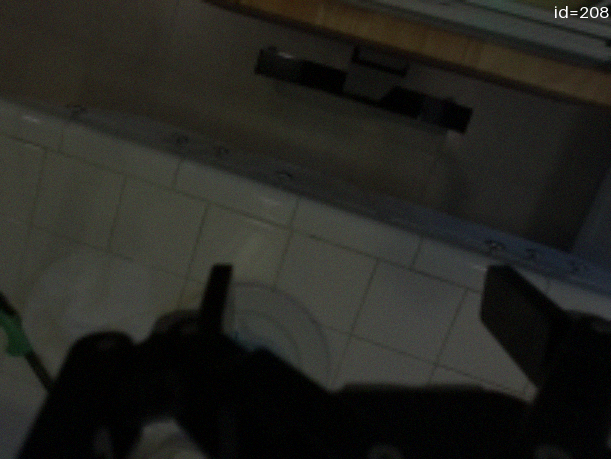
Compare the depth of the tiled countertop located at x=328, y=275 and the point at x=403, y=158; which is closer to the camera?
the tiled countertop located at x=328, y=275
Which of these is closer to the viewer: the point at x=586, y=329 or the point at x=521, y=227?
the point at x=586, y=329
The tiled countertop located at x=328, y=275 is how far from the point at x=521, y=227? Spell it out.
one hundred ten centimetres
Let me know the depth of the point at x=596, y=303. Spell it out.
fifty-seven centimetres
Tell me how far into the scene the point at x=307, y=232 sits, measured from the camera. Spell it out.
fifty-eight centimetres
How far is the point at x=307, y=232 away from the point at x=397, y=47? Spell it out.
twenty-five centimetres
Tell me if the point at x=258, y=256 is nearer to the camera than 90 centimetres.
yes
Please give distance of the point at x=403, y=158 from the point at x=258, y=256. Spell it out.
ninety-eight centimetres
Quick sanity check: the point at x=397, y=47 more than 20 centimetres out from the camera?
yes
